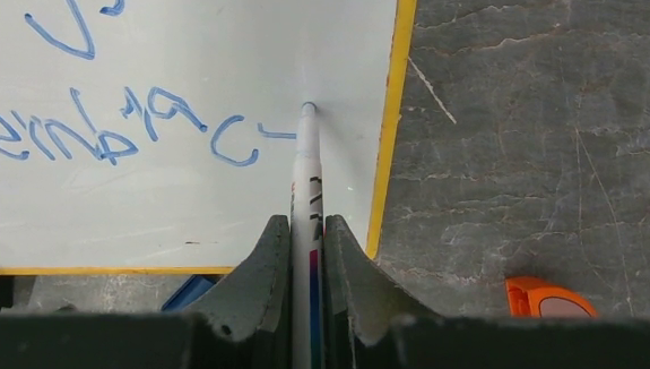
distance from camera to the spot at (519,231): 0.30 m
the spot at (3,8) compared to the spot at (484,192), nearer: the spot at (3,8)
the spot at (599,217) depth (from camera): 0.30 m
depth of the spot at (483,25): 0.29 m
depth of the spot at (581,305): 0.26 m
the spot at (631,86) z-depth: 0.30 m
